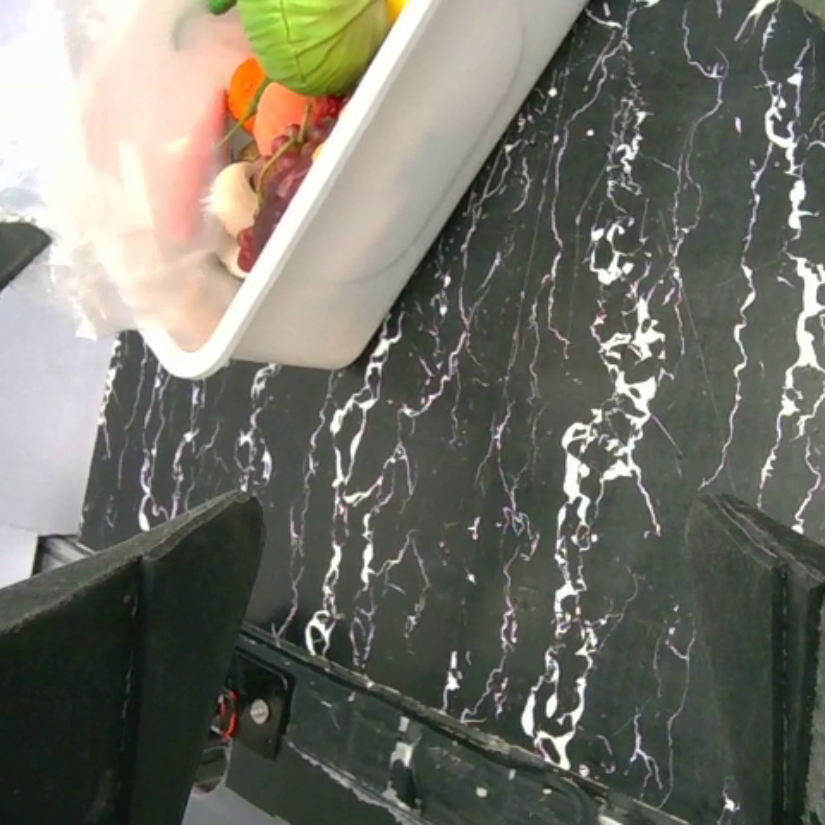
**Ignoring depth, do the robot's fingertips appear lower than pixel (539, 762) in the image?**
no

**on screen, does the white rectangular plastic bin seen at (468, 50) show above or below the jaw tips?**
above

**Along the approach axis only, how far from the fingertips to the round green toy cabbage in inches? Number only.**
15.8

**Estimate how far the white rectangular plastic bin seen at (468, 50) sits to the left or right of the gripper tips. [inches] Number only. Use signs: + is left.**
0.5

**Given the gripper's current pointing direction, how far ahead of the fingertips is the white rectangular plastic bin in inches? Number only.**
14.9

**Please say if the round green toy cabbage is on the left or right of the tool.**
left

